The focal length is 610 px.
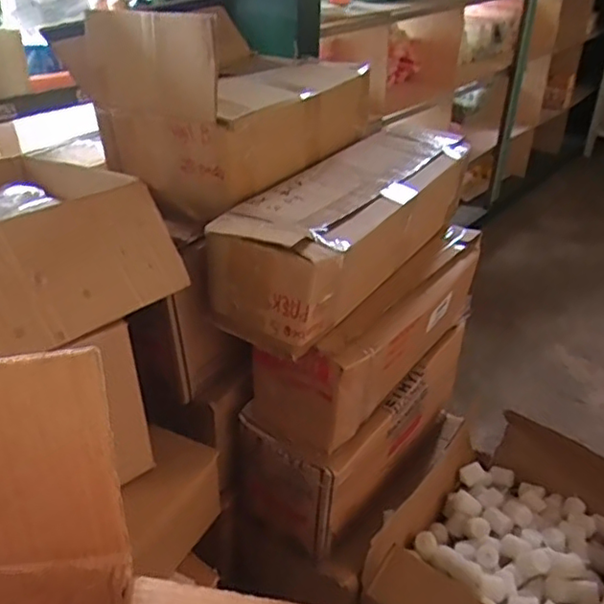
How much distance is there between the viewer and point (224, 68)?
49.75 inches

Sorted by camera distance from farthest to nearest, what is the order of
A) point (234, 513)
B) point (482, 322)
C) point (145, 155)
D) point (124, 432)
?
point (482, 322) → point (234, 513) → point (145, 155) → point (124, 432)

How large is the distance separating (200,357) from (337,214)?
0.29 metres

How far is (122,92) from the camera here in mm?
903

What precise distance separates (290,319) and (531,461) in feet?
2.49

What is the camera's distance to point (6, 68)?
46.00 inches

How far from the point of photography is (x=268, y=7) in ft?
4.64

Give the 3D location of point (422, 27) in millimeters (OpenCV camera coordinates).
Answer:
(461, -1052, 2334)

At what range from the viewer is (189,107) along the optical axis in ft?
2.73

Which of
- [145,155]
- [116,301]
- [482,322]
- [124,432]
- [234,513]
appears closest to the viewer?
[116,301]

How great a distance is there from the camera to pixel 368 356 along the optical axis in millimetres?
837

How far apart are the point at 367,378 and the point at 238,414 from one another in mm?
221

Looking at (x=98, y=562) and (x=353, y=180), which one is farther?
(x=353, y=180)

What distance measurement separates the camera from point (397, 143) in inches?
44.31

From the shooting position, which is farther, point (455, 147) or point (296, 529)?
point (455, 147)

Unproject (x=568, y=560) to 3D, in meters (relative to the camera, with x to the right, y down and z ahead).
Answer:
(0.441, 0.428, 1.010)

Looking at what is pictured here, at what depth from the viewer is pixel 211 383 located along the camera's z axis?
0.93 metres

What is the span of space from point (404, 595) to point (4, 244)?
74.0cm

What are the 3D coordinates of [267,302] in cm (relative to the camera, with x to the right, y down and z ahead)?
(-4.5, 0.1, 78.2)

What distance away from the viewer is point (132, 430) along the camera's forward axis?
755 mm

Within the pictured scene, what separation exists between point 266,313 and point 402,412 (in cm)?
37.2

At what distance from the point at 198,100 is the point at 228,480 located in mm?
615
